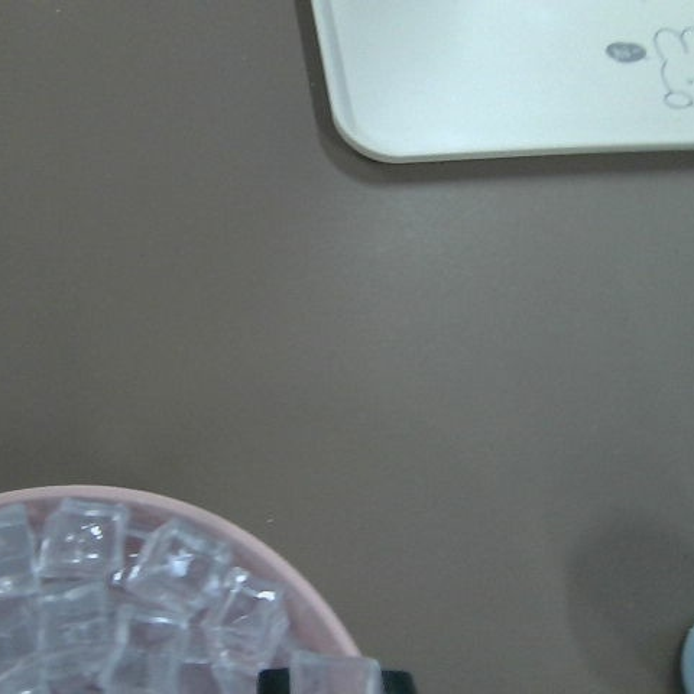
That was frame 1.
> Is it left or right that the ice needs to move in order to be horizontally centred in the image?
right
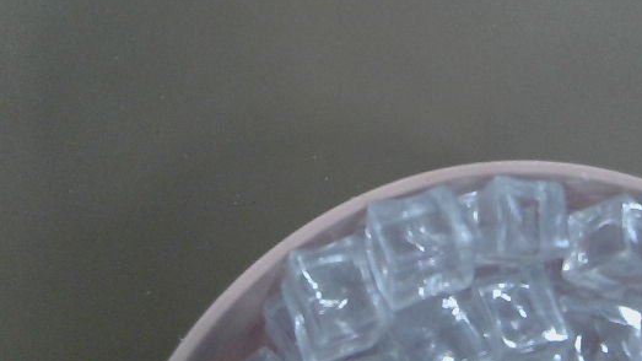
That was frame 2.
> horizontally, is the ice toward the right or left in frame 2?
right
